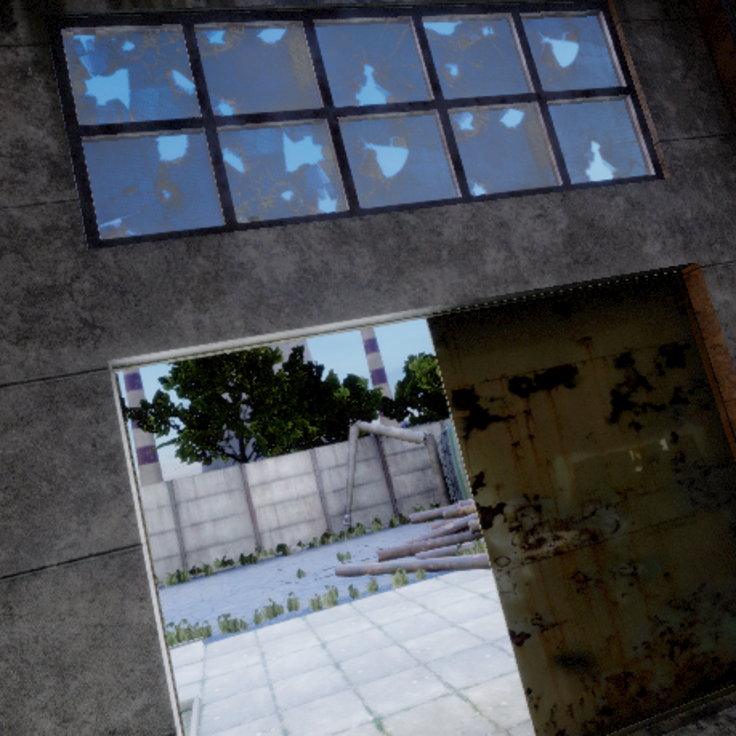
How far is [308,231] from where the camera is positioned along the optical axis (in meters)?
4.43

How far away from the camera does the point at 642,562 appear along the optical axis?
4848 millimetres

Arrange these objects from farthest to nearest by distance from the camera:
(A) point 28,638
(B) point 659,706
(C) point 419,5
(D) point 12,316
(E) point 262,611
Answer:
(E) point 262,611 → (C) point 419,5 → (B) point 659,706 → (D) point 12,316 → (A) point 28,638

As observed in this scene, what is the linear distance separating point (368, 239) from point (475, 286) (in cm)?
105

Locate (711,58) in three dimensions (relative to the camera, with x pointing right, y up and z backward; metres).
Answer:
(3.64, 3.29, -6.28)

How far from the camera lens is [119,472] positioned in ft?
11.6

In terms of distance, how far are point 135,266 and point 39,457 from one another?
161 cm

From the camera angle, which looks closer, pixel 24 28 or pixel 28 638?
pixel 28 638

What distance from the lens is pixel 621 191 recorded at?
5502 millimetres

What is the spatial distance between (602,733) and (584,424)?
266 cm

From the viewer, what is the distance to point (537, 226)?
5116 millimetres

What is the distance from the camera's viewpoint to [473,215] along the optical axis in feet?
16.2

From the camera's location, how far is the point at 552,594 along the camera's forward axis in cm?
452

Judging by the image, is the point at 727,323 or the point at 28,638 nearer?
the point at 28,638

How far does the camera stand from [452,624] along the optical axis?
26.3 feet

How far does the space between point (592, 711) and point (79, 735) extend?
4.08 metres

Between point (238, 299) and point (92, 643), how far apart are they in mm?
2747

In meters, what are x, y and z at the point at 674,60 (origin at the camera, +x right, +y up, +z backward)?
(3.19, 3.22, -6.13)

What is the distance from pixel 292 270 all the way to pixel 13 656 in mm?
3474

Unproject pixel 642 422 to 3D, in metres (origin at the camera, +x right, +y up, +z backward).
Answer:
(2.59, -0.55, -5.21)

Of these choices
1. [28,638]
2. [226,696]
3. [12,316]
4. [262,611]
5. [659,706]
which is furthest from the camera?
[262,611]

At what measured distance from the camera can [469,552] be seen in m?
11.7

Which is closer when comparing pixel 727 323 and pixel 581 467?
pixel 581 467
